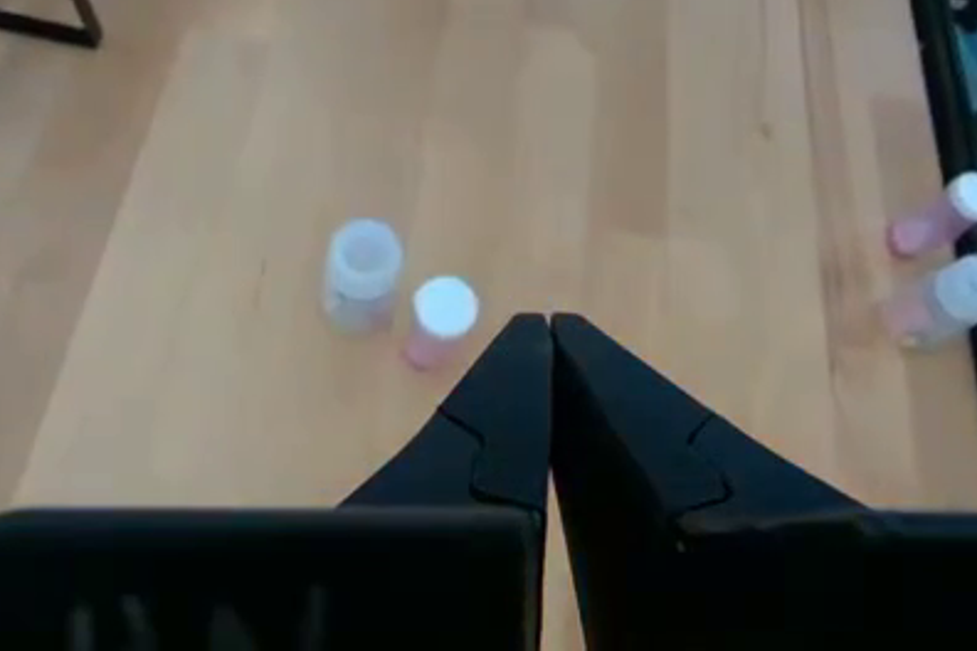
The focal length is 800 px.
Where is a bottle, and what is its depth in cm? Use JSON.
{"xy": [958, 294], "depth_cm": 40.1}
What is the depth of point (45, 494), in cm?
32.8
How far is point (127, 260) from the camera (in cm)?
37.7
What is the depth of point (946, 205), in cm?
43.4
